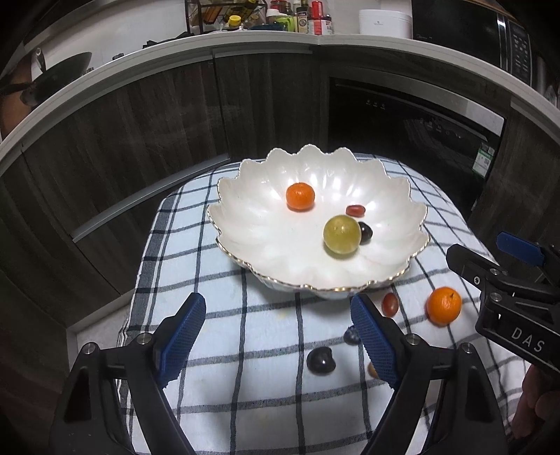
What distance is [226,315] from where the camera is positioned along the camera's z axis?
22.3 cm

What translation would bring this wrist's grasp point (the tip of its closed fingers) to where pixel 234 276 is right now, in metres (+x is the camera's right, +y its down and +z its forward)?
(-0.052, 0.012, 0.128)

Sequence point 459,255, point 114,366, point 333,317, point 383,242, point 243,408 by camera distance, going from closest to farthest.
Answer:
point 114,366 → point 459,255 → point 243,408 → point 333,317 → point 383,242

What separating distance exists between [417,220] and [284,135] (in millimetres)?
600

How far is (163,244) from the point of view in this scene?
29.9cm

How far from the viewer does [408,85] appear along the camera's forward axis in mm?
386

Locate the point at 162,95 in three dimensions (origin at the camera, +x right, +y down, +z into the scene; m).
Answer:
(-0.290, -0.365, 0.400)

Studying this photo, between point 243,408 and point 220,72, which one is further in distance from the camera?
point 220,72

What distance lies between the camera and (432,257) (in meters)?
0.252

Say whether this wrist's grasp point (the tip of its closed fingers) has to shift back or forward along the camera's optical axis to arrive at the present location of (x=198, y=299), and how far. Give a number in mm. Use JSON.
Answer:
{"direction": "back", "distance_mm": 28}

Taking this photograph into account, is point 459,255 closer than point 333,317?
Yes

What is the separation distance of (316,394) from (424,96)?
65.6 cm

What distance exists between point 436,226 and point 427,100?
0.370m

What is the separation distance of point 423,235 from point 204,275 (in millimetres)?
272

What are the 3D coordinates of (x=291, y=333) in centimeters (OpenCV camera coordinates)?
(1.6, 9.8, 20.7)

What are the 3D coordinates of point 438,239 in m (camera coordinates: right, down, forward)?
(0.260, 0.001, 0.273)

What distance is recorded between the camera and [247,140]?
2.100 feet

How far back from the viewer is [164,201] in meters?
0.375

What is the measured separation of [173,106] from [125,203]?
1.006ft

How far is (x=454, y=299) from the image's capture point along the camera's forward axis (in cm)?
17.1

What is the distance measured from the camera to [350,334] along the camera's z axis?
7.43 inches

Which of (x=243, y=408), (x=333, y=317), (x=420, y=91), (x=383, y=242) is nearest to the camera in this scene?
(x=243, y=408)

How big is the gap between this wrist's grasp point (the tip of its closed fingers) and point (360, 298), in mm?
52

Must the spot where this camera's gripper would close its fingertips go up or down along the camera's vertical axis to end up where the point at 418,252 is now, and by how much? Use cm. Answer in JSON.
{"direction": "up", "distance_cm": 2.0}

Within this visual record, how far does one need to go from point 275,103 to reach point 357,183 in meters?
0.459

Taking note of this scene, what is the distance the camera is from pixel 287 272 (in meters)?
0.248
